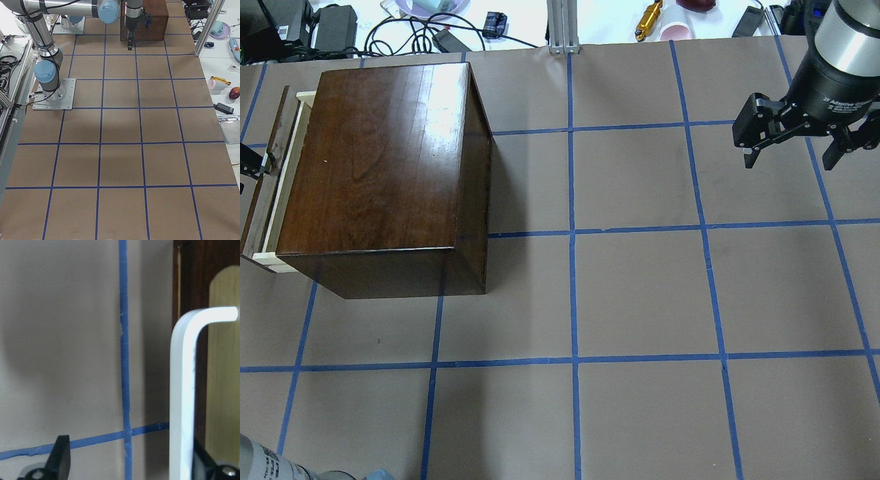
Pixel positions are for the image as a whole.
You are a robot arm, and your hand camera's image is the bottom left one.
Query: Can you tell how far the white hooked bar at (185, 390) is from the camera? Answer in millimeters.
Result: Somewhere near 122 mm.
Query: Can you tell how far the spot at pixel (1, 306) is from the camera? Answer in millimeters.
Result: Somewhere near 223 mm.
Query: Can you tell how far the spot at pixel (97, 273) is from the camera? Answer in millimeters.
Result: Somewhere near 253 mm.
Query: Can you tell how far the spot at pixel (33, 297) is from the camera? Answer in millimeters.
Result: Somewhere near 233 mm.
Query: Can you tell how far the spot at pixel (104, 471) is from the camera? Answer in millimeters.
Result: Somewhere near 289 mm.
